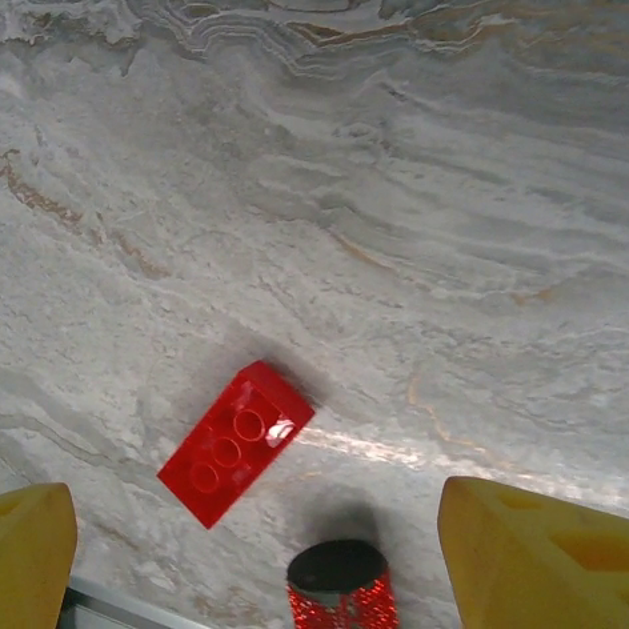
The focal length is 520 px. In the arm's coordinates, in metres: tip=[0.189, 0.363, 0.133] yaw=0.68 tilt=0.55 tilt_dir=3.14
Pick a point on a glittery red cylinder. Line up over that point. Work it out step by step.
Glittery red cylinder: pixel (341, 589)
Spot straight below the gripper: (388, 373)
Gap right in the image: about -0.009 m
Gap up in the image: about -0.070 m
Image right, in the arm's axes = (cos(yaw), sin(yaw)) = (cos(0.68), sin(0.68)) = (0.778, 0.629)
Image up, in the arm's axes = (-sin(yaw), cos(yaw)) = (-0.629, 0.778)
Move = gap right * image right + gap up * image up = -0.009 * (0.778, 0.629) + (-0.070) * (-0.629, 0.778) = (0.037, -0.060) m
New position = tip + move = (0.189, 0.363) + (0.037, -0.060) = (0.226, 0.303) m
Length of the move = sqrt(0.037^2 + (-0.060)^2) = 0.070 m
Lined up before the move (within 0.02 m)? 0.070 >= 0.02, so no
